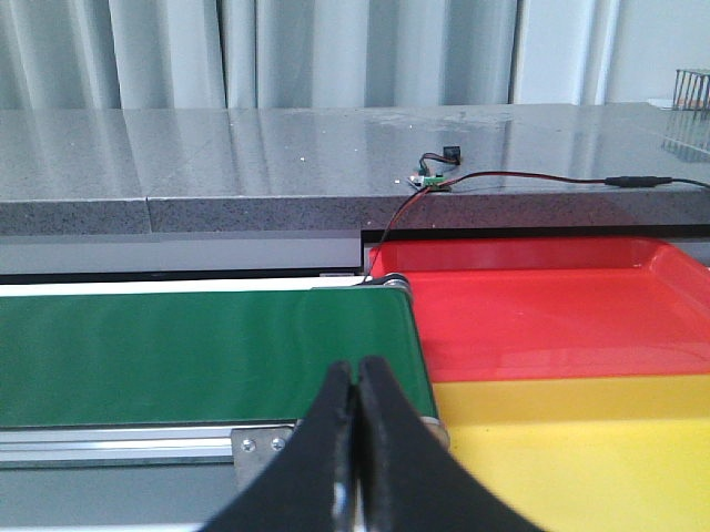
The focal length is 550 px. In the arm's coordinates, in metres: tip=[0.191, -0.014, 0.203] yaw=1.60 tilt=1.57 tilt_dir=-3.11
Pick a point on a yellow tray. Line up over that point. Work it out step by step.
Yellow tray: pixel (607, 454)
Going straight down, the gripper lands: below the picture
Offset right in the picture: about 0.154 m
Offset up in the picture: about 0.193 m
Picture right, in the arm's axes = (cos(yaw), sin(yaw)) = (cos(1.60), sin(1.60)) = (-0.029, 1.000)
Picture up, in the arm's axes = (-sin(yaw), cos(yaw)) = (-1.000, -0.029)
Move = offset right * picture right + offset up * picture up = 0.154 * (-0.029, 1.000) + 0.193 * (-1.000, -0.029) = (-0.197, 0.148) m
Target = tip + move = (0.191, -0.014) + (-0.197, 0.148) = (-0.006, 0.134) m
Distance to move = sqrt((-0.197)^2 + 0.148^2) = 0.246 m
Lined up before the move (within 0.02 m)? 0.246 >= 0.02, so no
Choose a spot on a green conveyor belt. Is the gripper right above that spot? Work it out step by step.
Green conveyor belt: pixel (205, 357)
Going straight down, the gripper lands: below the picture
Offset right in the picture: about -0.102 m
Offset up in the picture: about 0.202 m
Picture right, in the arm's axes = (cos(yaw), sin(yaw)) = (cos(1.60), sin(1.60)) = (-0.029, 1.000)
Picture up, in the arm's axes = (-sin(yaw), cos(yaw)) = (-1.000, -0.029)
Move = offset right * picture right + offset up * picture up = -0.102 * (-0.029, 1.000) + 0.202 * (-1.000, -0.029) = (-0.199, -0.108) m
Target = tip + move = (0.191, -0.014) + (-0.199, -0.108) = (-0.008, -0.122) m
Distance to move = sqrt((-0.199)^2 + (-0.108)^2) = 0.226 m
Lined up (within 0.02 m)? 0.226 >= 0.02, so no
